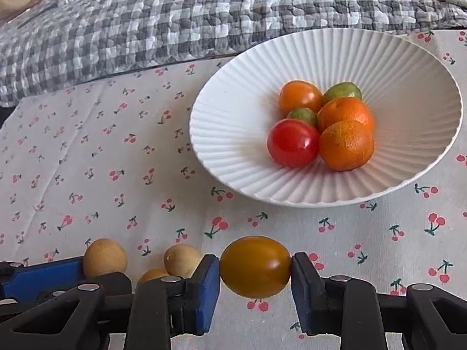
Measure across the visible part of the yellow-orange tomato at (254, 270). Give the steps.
Physical span ≈ 2.4 cm
Edges: (254, 236), (254, 299)
Apparent span = 299 - 236 = 63 px
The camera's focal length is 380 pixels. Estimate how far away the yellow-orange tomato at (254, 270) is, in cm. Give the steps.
Distance = focal length · physical span / apparent span = 380 · 2.4 / 63 = 14.5 cm
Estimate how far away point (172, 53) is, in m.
0.44
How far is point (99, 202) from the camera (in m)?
0.33
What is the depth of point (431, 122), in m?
0.26
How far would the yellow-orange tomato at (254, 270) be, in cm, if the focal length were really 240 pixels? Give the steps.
Distance = focal length · physical span / apparent span = 240 · 2.4 / 63 = 9.1 cm
